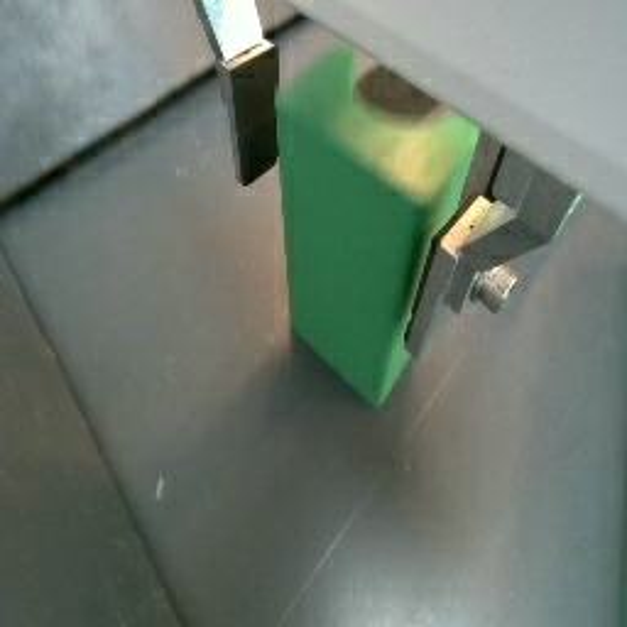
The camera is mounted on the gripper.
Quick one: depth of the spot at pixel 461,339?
0.203 meters
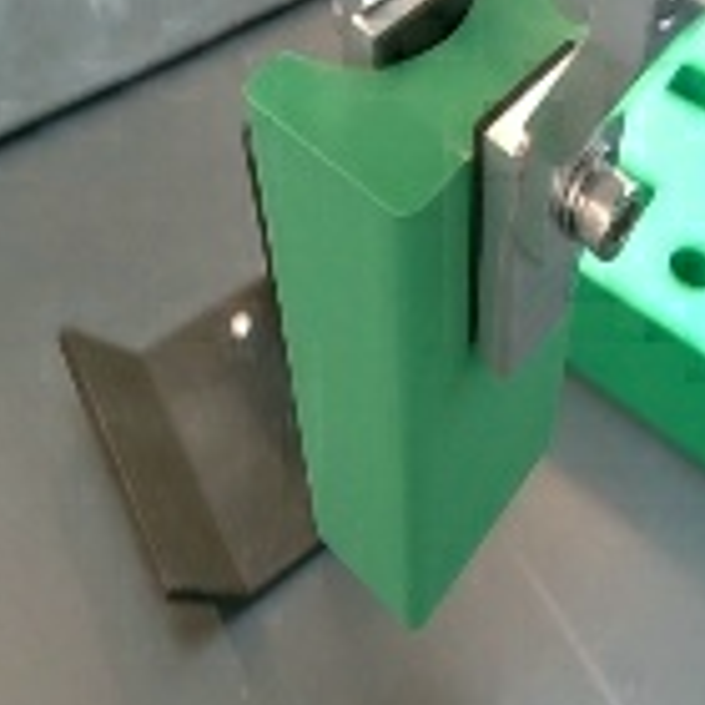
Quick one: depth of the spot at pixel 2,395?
0.395 meters
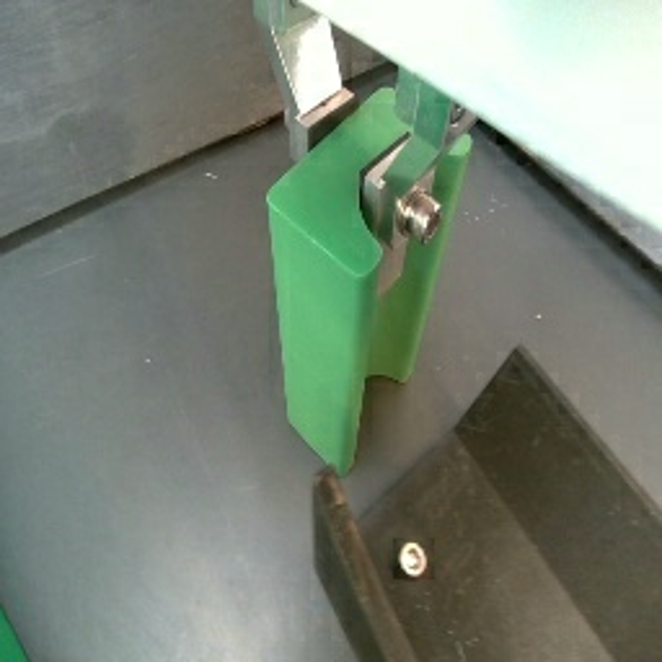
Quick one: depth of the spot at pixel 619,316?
0.223 meters
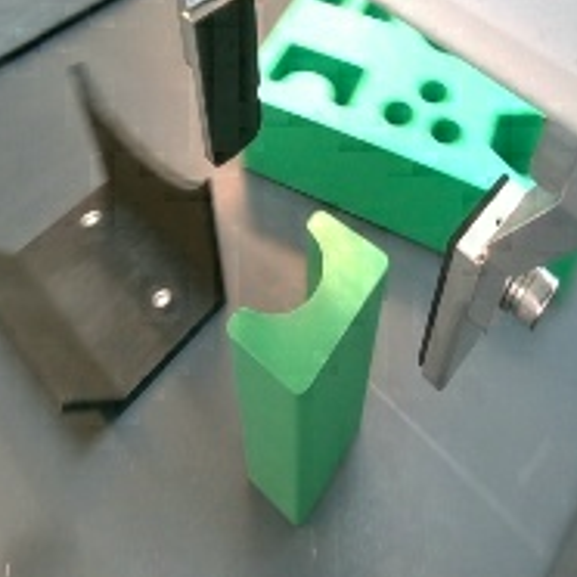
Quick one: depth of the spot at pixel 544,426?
0.261 meters
